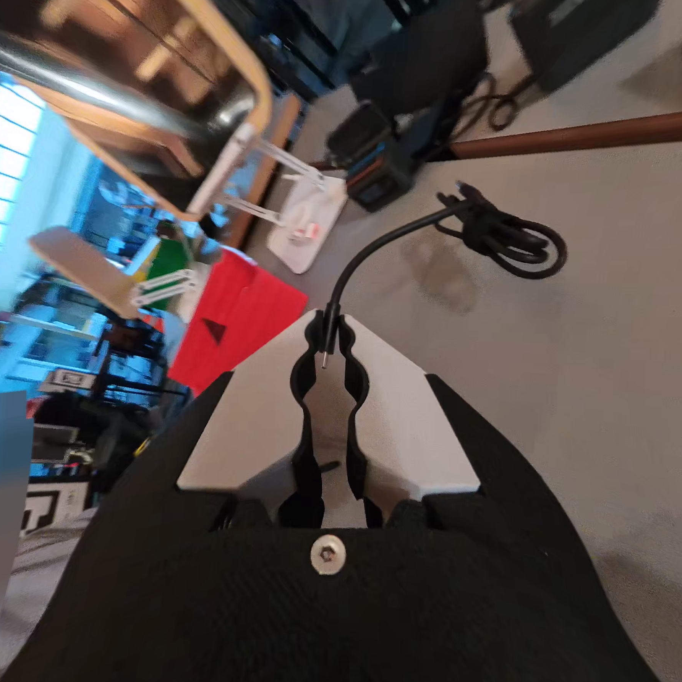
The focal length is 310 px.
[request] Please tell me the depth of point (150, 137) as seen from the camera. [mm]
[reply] 446 mm.
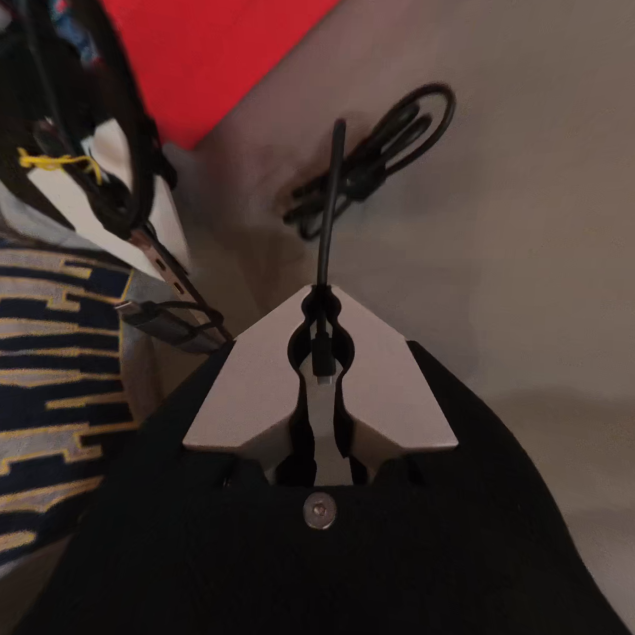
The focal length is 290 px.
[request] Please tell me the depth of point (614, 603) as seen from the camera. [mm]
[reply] 134 mm.
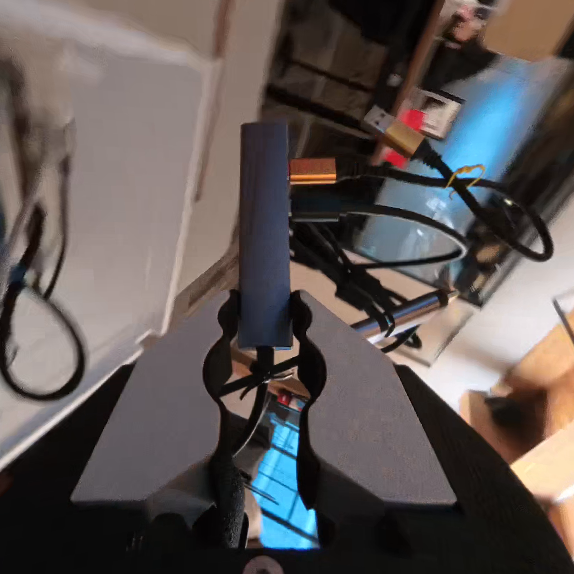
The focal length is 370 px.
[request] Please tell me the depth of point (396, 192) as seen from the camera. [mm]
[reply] 3867 mm.
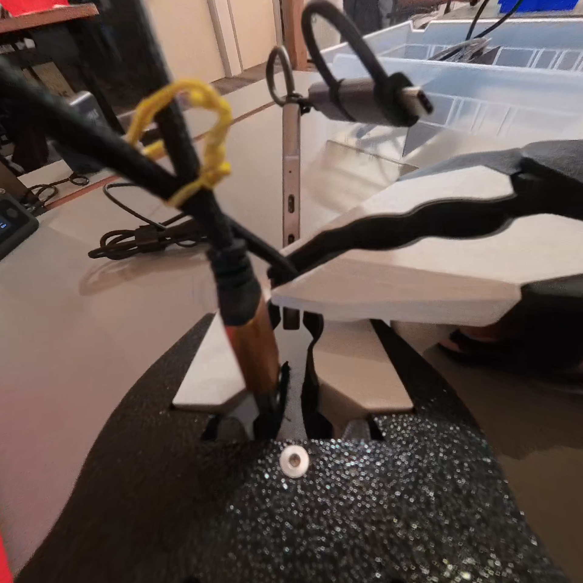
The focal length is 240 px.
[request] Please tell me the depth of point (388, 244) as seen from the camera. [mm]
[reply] 90 mm.
